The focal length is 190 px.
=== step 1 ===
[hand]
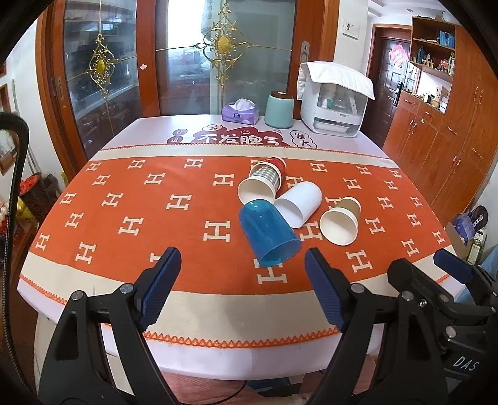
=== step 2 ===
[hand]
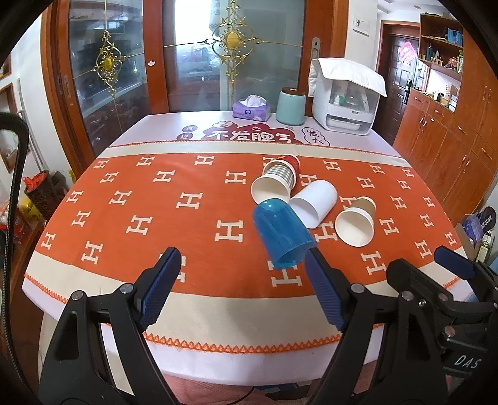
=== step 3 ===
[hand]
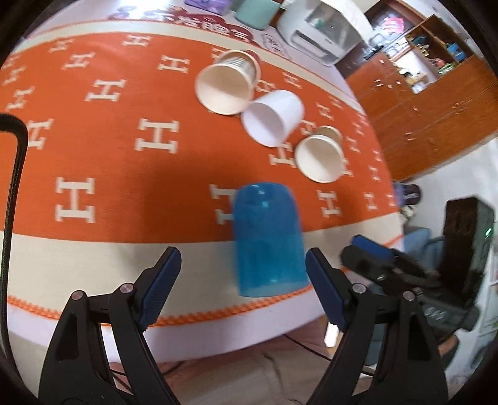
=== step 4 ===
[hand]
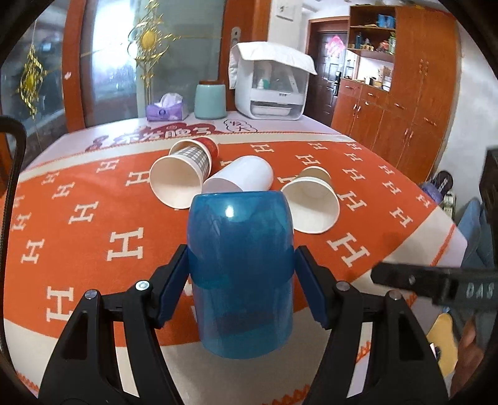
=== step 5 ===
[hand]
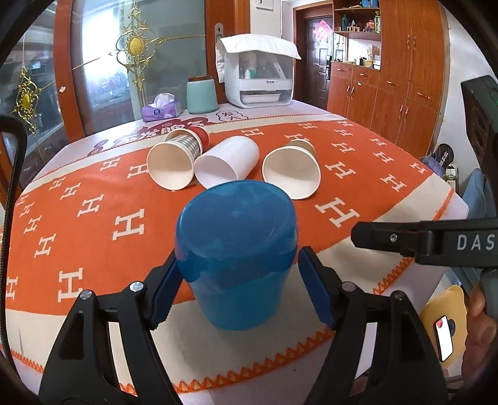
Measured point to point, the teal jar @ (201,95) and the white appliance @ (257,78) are 8.1 inches apart.
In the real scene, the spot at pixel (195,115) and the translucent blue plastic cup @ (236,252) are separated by 25.1 inches, point to point.
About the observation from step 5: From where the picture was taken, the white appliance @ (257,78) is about 23.3 inches away.
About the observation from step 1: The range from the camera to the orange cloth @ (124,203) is 14.4 inches.
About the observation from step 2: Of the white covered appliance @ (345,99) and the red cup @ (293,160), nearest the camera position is the red cup.
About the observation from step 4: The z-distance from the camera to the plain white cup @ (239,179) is 8.3 inches.
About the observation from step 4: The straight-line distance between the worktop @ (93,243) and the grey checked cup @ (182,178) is 5.7 inches.
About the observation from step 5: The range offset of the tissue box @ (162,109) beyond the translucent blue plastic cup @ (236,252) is 19.8 inches.
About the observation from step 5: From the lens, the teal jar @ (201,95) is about 22.9 inches away.
